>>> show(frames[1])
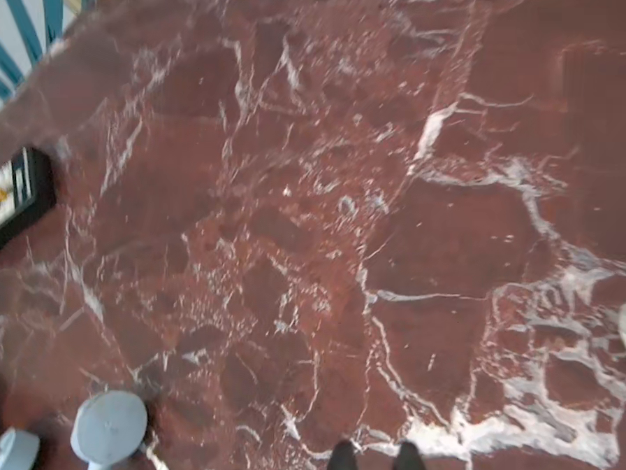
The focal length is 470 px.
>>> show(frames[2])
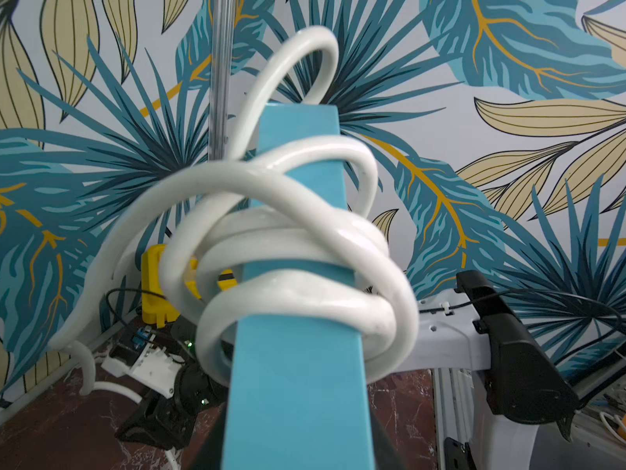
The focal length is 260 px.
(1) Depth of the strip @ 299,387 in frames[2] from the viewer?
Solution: 2.3 inches
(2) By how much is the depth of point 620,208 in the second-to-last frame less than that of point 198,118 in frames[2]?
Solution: 16.2 inches
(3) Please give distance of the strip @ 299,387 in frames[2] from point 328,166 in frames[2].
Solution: 2.5 inches
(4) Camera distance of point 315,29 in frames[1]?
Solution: 14.7 inches
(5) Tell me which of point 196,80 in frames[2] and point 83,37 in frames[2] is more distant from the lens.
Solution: point 196,80 in frames[2]
